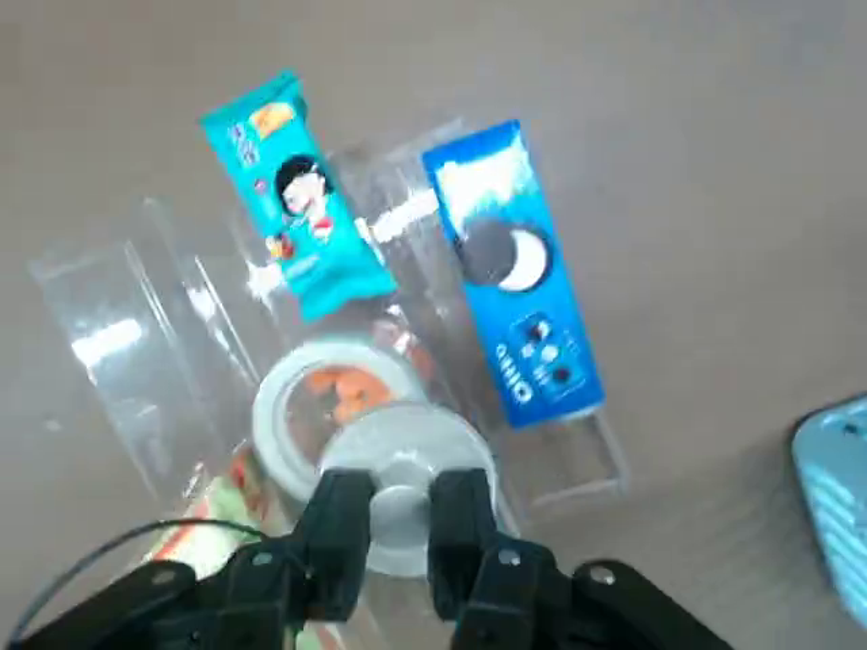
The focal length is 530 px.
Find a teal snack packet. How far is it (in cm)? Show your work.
Position in the image: (260, 136)
Opposite edges: (246, 95), (346, 302)
Apparent span = √((346 - 246)² + (302 - 95)²) = 230 px
Real span ≈ 11.8 cm
Distance from the camera = focal length · real span / apparent span = 530 · 11.8 / 230 = 27.2 cm
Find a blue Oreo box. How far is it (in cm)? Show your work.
Position in the image: (497, 224)
Opposite edges: (468, 136), (562, 416)
Apparent span = √((562 - 468)² + (416 - 136)²) = 295 px
Real span ≈ 17.3 cm
Distance from the camera = focal length · real span / apparent span = 530 · 17.3 / 295 = 31.1 cm
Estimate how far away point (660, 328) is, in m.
0.388
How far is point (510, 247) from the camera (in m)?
0.304
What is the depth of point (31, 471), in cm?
42.7
